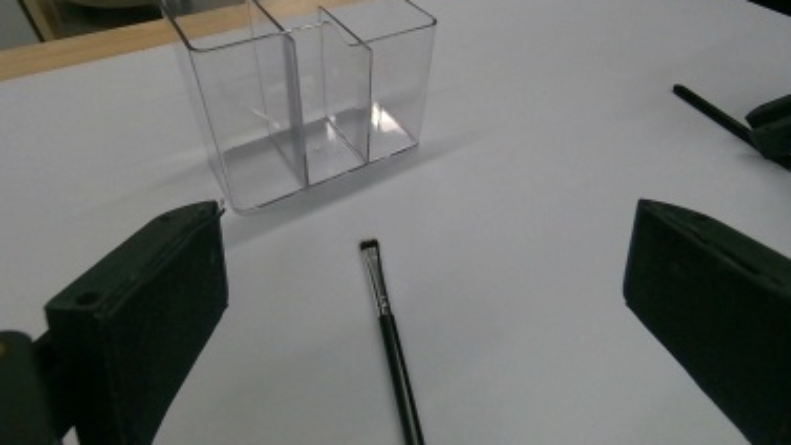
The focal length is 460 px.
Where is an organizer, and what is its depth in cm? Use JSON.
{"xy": [305, 43], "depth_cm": 20.5}
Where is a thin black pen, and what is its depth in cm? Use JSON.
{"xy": [370, 250], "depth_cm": 23.9}
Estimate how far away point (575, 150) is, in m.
0.308
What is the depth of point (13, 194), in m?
0.261
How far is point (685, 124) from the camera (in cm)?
33.4
